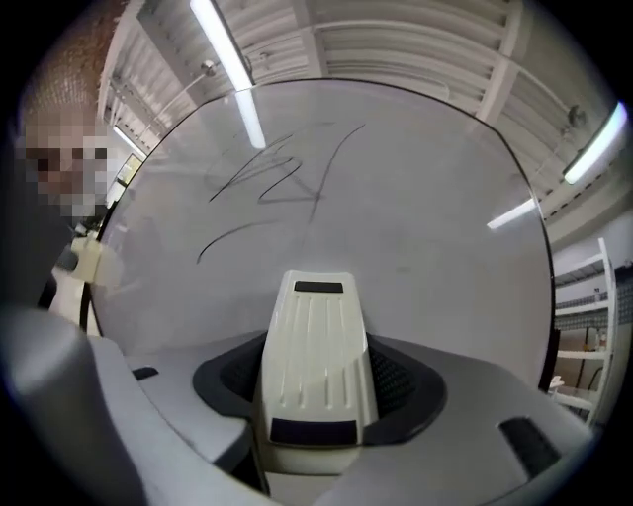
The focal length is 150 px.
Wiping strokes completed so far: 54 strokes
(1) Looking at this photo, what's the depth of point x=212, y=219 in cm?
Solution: 15.7
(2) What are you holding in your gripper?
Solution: A cream-white ridged eraser
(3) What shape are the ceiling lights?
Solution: Long, narrow strips
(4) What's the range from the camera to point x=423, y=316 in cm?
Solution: 10.7
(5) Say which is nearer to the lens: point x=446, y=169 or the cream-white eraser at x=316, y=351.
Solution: cream-white eraser at x=316, y=351
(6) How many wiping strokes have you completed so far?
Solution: I have completed 54 strokes so far.
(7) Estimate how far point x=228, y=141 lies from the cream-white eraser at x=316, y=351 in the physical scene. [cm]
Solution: 34.0
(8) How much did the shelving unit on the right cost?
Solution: I can't tell what the shelving unit cost from a photo.
